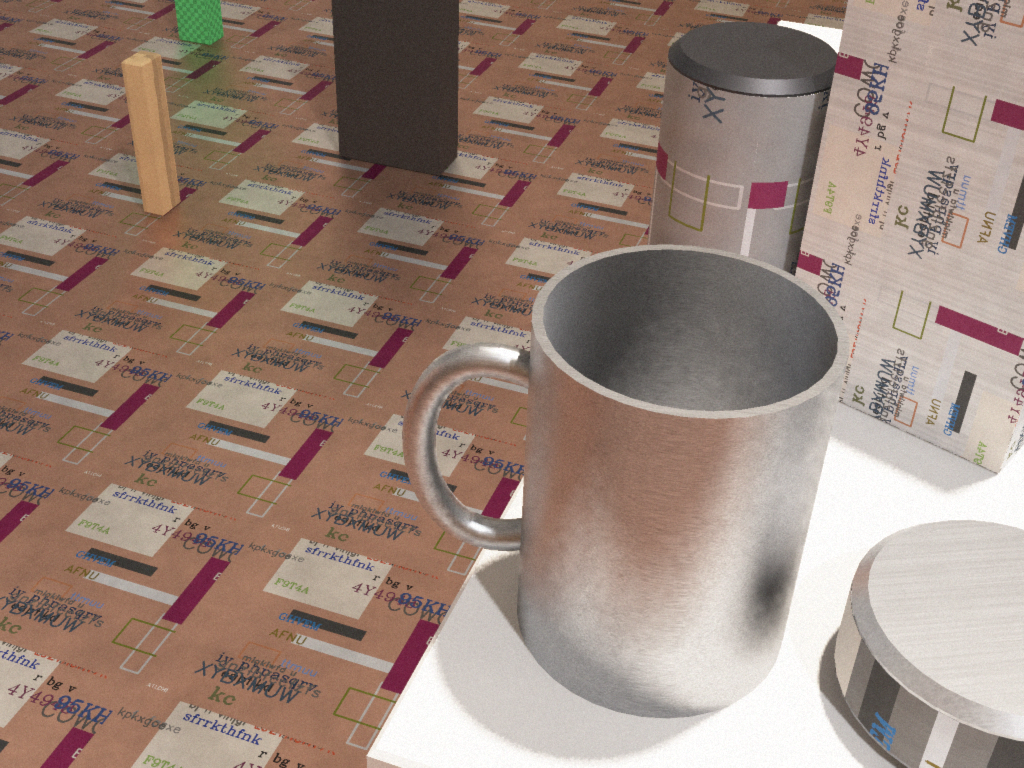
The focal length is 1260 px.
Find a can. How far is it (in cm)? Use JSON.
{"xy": [740, 139], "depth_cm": 45.4}
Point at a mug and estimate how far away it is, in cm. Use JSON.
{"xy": [649, 489], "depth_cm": 31.7}
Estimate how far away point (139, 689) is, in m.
1.402
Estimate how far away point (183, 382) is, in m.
1.872
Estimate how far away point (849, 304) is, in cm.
47.2
